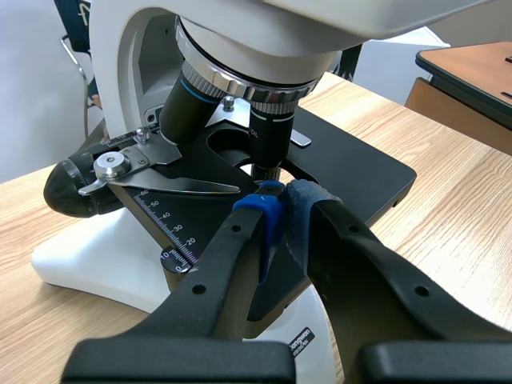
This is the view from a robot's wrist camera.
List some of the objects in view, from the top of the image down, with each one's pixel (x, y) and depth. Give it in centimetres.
black chair: [74, 14]; 99.9 cm
white microscope: [118, 281]; 27.4 cm

